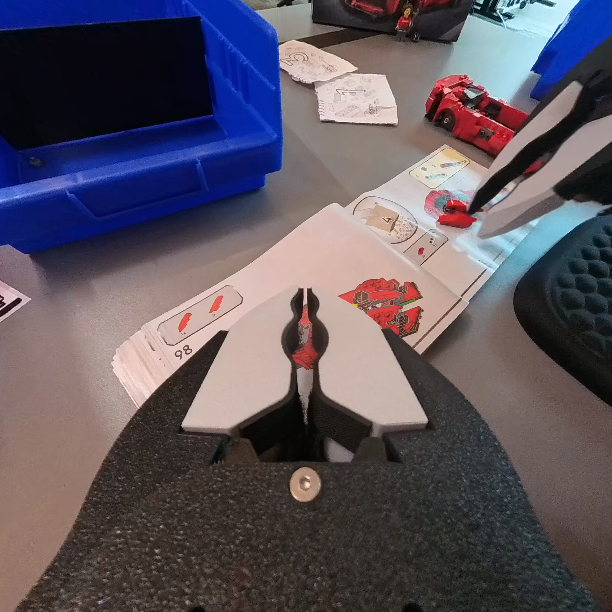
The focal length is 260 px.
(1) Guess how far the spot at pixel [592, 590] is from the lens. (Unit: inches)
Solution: Around 5 in.
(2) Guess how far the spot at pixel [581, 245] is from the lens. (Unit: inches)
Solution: Around 8 in.
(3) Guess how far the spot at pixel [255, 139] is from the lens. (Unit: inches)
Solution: Around 7 in.
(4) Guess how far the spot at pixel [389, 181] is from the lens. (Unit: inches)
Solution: Around 10 in.
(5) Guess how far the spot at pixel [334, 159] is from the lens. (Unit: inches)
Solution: Around 11 in.
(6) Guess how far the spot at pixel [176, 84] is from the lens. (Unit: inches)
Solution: Around 10 in.
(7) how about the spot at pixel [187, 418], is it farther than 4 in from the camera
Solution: No.
